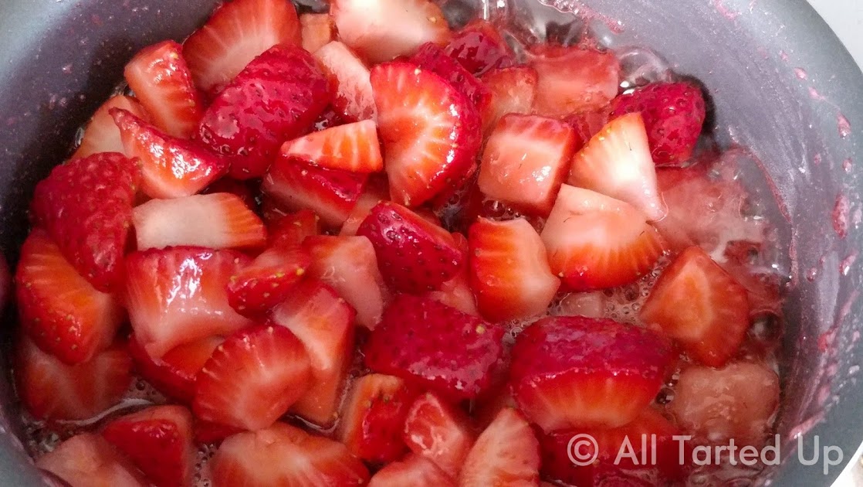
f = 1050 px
Operator: Hey, how wide's the red strawberry skin seen at (89, 214)?
Robot: 1.8 cm
Operator: How long is the strawberry seen at (586, 372) physically?
Robot: 3.0 cm
Operator: What depth does the camera see the red strawberry skin seen at (89, 214) at?
Robot: 19.4 cm
Operator: Is the strawberry slice with white center seen at (423, 131) small enough across to fit a 4 cm opening?
Robot: yes
Operator: Range to the strawberry slice with white center seen at (423, 131)?
Robot: 21.1 cm
Operator: How far off is the strawberry seen at (586, 372) from whoever took this picture?
Robot: 19.0 cm
